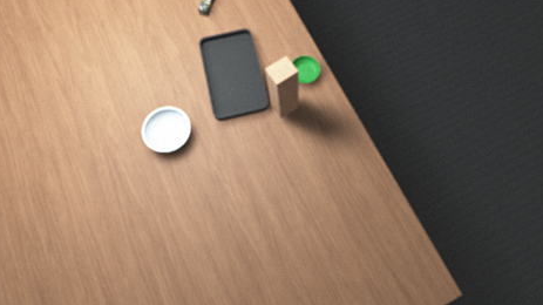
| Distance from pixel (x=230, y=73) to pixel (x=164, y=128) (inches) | 8.9 |
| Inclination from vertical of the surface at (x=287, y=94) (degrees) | 0 |
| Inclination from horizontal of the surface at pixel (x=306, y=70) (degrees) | 2 |
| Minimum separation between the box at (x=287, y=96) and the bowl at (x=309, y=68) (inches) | 1.4 |
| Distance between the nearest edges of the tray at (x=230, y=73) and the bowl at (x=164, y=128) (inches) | 2.5 |
